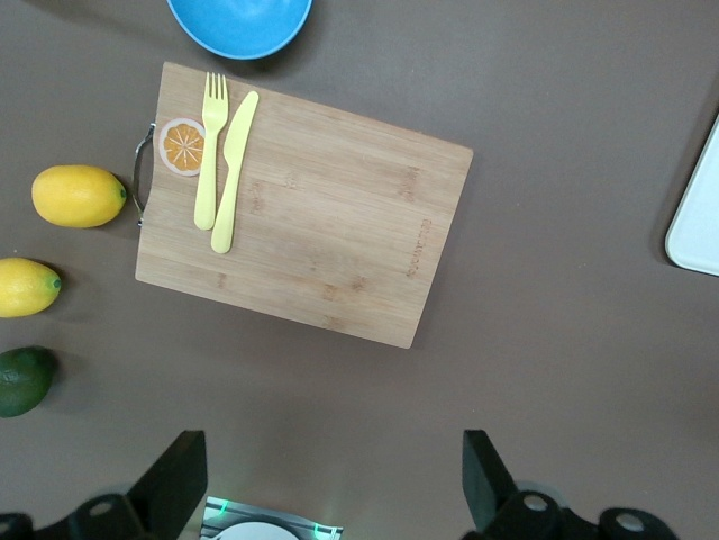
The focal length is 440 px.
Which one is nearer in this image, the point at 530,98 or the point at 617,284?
the point at 530,98

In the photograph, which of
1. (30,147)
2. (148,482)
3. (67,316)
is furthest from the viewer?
(67,316)

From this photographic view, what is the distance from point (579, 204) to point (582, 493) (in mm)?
393

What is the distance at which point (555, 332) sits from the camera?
20.66 inches

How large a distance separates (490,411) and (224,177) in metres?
0.425

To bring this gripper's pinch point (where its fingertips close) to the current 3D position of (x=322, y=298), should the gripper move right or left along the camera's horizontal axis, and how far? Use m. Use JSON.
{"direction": "left", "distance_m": 0.036}

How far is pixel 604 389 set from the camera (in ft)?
1.788

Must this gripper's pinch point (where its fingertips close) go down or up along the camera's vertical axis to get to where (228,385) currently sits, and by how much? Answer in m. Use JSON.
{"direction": "down", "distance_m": 0.075}

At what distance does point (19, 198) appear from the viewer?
0.477 m

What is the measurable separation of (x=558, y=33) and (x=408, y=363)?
393 mm

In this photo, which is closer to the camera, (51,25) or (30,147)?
(51,25)

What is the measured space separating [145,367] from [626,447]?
62.5cm

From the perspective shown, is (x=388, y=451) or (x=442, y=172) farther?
(x=388, y=451)

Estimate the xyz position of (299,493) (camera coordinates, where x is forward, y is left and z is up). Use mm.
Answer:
(586, 86, -295)

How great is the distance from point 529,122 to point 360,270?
0.791 feet

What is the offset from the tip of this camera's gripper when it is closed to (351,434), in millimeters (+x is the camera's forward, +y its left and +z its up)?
(397, 5, -144)

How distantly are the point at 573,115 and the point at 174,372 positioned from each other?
0.546 m

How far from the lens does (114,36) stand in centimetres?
43.5

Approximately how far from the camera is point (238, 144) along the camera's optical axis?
0.449 meters

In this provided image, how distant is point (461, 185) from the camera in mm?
465

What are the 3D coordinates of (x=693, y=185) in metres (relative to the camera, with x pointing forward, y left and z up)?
(0.474, -0.363, 0.098)

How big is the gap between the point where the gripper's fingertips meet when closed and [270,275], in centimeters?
34.7

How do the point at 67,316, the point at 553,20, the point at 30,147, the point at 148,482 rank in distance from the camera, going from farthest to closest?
1. the point at 67,316
2. the point at 30,147
3. the point at 553,20
4. the point at 148,482

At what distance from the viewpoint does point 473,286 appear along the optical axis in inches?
20.00

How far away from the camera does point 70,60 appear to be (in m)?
0.441

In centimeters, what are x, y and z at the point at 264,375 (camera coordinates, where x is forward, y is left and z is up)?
(53.7, 12.2, -12.4)

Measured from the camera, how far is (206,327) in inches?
20.46
